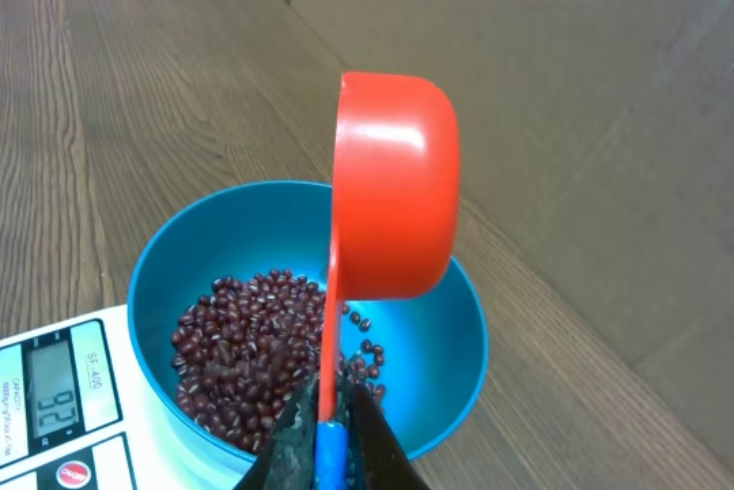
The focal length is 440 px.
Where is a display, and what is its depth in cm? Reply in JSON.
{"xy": [55, 396], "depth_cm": 22.9}
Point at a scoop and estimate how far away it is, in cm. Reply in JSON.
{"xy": [396, 138], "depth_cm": 9.5}
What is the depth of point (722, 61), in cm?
28.9
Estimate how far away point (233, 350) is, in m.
0.23
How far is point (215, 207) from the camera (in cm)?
24.2
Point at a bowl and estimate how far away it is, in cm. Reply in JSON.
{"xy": [252, 230], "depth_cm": 26.7}
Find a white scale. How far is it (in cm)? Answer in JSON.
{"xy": [79, 428], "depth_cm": 21.8}
